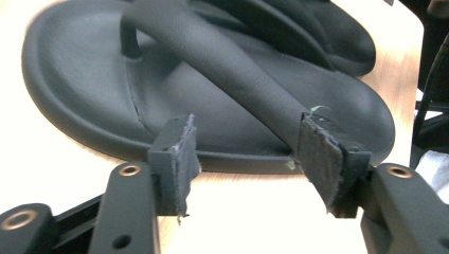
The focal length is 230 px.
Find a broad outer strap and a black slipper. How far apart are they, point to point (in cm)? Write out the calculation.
Broad outer strap: pixel (164, 18), depth: about 12.4 cm
Black slipper: pixel (109, 87), depth: about 14.3 cm
Offset in the image plane: about 5.2 cm
Depth offset = 14.3 - 12.4 = 1.9 cm
Distance = sqrt(offset in the image plane^2 + depth offset^2) = sqrt(5.2^2 + 1.9^2) = 5.5 cm
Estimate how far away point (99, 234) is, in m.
0.047
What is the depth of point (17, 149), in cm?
12.3
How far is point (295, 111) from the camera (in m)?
0.127
